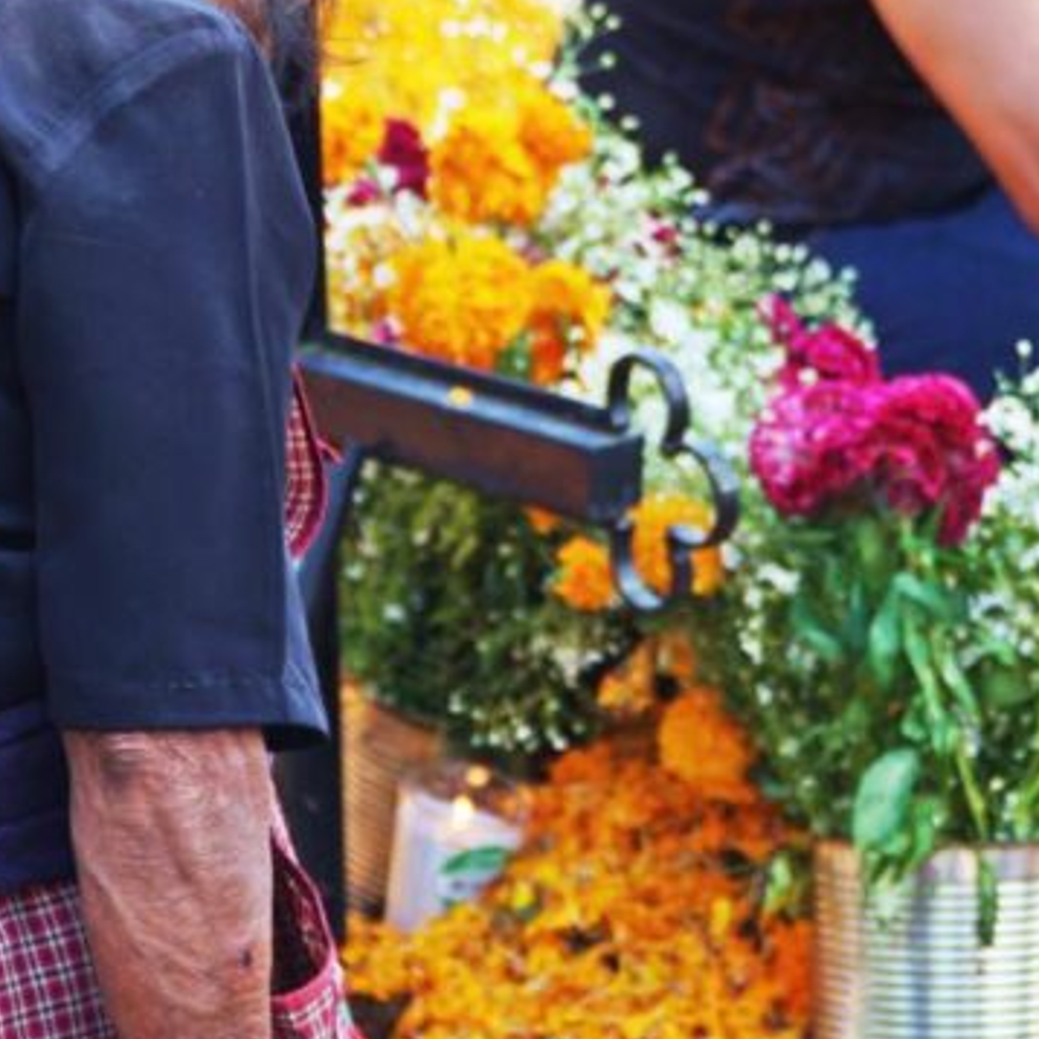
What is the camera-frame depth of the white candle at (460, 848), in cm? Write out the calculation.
Opposite edges: (415, 782), (415, 930)
Physical size parallel to the image plane ≈ 15.4 cm
Apparent size = 930 - 782 = 148 px
Focal length ≈ 3620 px
Distance from the camera = focal length × physical size / apparent size = 3620 × 15.4 / 148 = 376.7 cm
